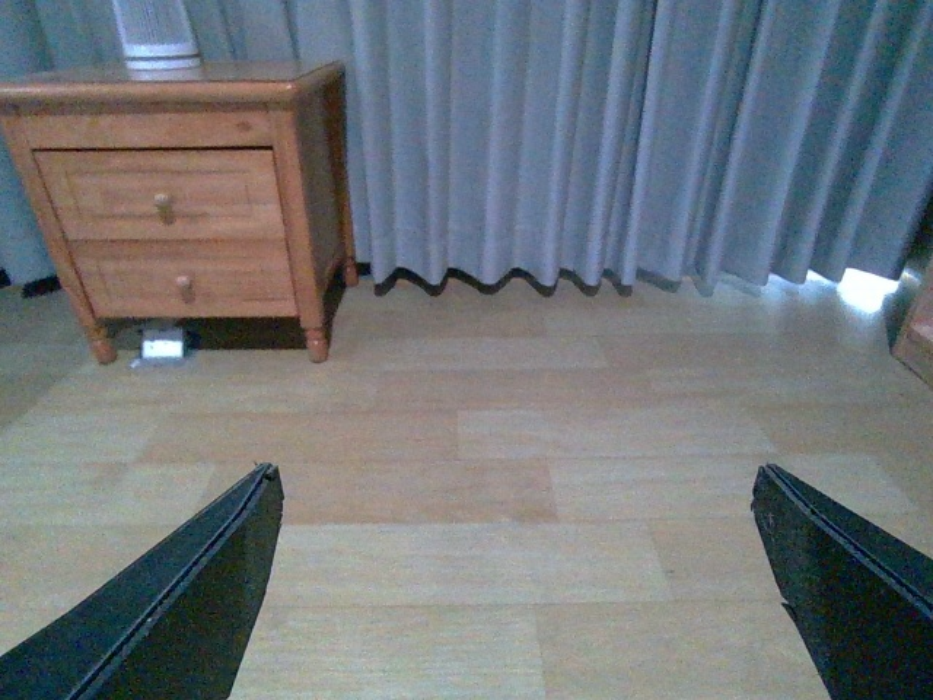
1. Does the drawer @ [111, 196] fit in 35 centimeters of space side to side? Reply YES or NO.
YES.
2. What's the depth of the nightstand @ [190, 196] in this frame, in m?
Approx. 0.929 meters.
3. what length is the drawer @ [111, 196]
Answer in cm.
Approx. 36.6 centimeters.
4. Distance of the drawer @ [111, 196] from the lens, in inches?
Approx. 36.5 inches.
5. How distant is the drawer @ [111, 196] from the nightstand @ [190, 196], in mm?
Approx. 127 millimeters.
